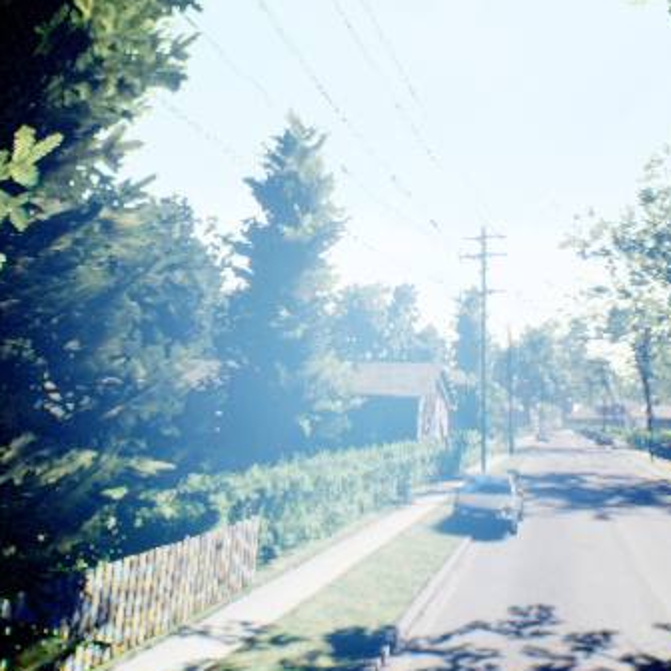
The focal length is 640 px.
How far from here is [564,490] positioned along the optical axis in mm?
32180

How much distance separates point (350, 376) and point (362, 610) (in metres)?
28.8

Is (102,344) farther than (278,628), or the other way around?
(278,628)

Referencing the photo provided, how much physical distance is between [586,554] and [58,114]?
1611 centimetres

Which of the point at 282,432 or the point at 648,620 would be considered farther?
the point at 282,432

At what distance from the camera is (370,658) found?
9.66 meters

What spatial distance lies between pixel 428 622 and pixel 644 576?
6348 mm

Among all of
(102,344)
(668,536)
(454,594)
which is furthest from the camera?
(668,536)

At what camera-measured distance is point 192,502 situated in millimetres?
12486

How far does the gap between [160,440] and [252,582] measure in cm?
716

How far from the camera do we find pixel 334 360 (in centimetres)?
3458

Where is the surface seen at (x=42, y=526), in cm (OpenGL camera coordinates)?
(-241, -154, -598)

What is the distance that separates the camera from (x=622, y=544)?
1851 cm

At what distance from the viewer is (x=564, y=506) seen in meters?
26.4

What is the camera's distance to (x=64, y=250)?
785cm

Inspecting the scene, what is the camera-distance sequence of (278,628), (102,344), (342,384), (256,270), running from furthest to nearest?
(342,384)
(256,270)
(278,628)
(102,344)

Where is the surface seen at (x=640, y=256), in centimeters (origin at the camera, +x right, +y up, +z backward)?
(2344, 608, -4629)

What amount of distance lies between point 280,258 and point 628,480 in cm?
2449

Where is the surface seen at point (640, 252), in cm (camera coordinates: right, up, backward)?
(2369, 645, -4675)

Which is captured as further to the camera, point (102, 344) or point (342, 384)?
point (342, 384)

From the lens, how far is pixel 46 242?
7.03 meters

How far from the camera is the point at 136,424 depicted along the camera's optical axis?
23.7 ft

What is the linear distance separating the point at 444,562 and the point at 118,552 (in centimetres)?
723
